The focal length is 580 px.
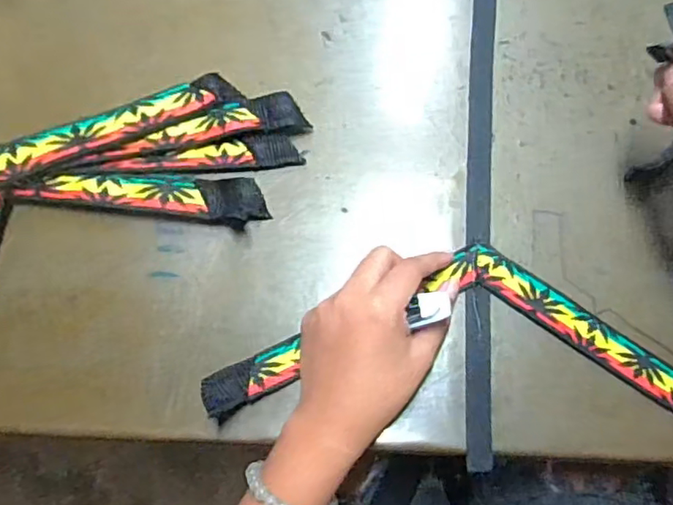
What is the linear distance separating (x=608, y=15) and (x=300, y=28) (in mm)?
227

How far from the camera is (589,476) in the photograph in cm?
46.1

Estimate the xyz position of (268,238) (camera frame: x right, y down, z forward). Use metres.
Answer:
(-0.043, -0.007, 0.403)

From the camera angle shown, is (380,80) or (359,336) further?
(380,80)

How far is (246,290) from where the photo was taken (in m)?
0.396

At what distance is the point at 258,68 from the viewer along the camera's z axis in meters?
0.441

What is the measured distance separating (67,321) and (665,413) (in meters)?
0.389

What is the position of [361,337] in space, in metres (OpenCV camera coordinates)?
(0.015, 0.049, 0.325)

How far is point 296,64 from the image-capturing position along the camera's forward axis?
438 mm

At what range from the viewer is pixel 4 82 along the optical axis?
456 millimetres

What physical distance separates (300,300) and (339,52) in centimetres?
18.1

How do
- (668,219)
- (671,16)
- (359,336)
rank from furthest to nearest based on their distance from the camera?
(671,16) → (668,219) → (359,336)

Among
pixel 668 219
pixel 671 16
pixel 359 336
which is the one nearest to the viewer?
pixel 359 336

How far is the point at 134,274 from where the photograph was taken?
1.315 ft

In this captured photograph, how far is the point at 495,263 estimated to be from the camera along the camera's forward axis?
14.96 inches

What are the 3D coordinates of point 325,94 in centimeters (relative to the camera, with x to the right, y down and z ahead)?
(-0.4, -10.8, 42.9)

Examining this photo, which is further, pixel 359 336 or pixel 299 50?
pixel 299 50

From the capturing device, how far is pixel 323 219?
0.406 meters

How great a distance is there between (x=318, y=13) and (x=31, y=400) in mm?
323

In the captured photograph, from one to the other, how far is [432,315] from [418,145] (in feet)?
0.442

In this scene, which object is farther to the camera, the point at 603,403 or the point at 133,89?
the point at 133,89

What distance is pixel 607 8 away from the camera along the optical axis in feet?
1.421

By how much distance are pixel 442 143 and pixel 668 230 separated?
169 millimetres
